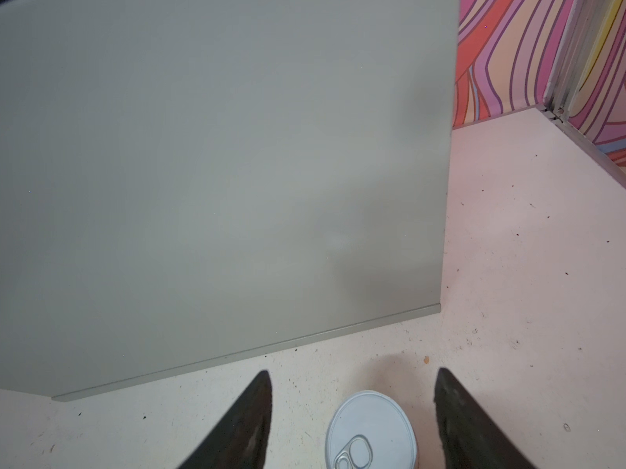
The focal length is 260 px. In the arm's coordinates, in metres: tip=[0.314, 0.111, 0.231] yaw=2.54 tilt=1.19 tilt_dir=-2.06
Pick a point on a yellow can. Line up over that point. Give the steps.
Yellow can: pixel (370, 430)
Where the gripper would land: (395, 433)
Error right in the picture ≈ -0.020 m
Error up in the picture ≈ 0.003 m
Picture right, in the arm's axes = (cos(yaw), sin(yaw)) = (cos(2.54), sin(2.54)) = (-0.824, 0.566)
Picture up, in the arm's axes = (-sin(yaw), cos(yaw)) = (-0.566, -0.824)
Move = error right × picture right + error up × picture up = -0.020 × (-0.824, 0.566) + 0.003 × (-0.566, -0.824) = (0.015, -0.014) m
Goal = tip + move = (0.314, 0.111) + (0.015, -0.014) = (0.329, 0.097) m
Distance to move = √(0.015² + (-0.014)²) = 0.021 m
Lined up already (within 0.02 m)? 0.021 ≥ 0.02, so no
